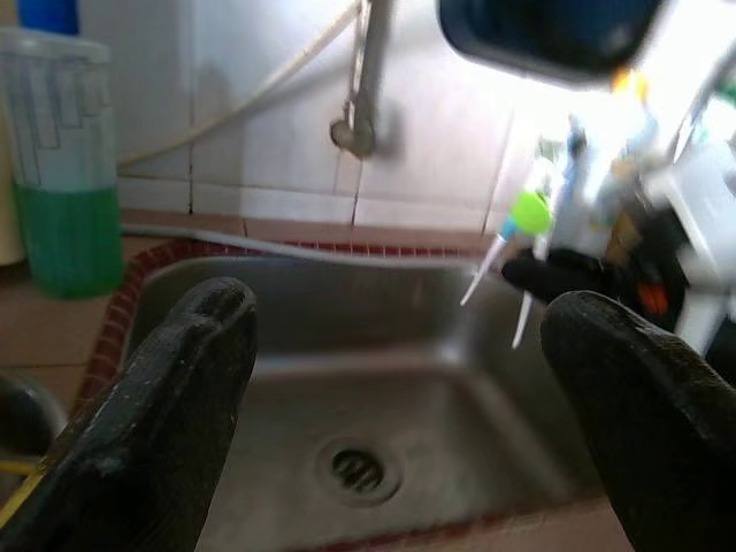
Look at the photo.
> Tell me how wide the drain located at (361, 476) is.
My estimate is 7.9 cm.
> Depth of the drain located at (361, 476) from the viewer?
43.8 cm or so.
